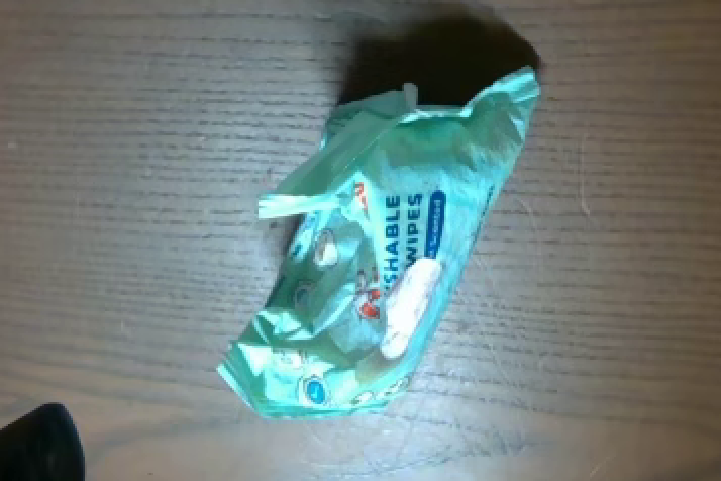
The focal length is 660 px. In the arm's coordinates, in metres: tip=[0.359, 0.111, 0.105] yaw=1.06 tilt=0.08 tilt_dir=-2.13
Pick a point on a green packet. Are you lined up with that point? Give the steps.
Green packet: pixel (392, 188)
Going straight down, the gripper lands at: (414, 228)
Error right in the image: about -0.005 m
Error up in the image: about 0.010 m
Image right, in the arm's axes = (cos(yaw), sin(yaw)) = (cos(1.06), sin(1.06)) = (0.489, 0.872)
Image up, in the arm's axes = (-sin(yaw), cos(yaw)) = (-0.872, 0.489)
Move = error right * image right + error up * image up = -0.005 * (0.489, 0.872) + 0.010 * (-0.872, 0.489) = (-0.011, 0.001) m
New position = tip + move = (0.359, 0.111) + (-0.011, 0.001) = (0.348, 0.112) m
Distance to move = sqrt((-0.011)^2 + 0.001^2) = 0.011 m
Lined up (within 0.02 m)? 0.011 < 0.02, so yes
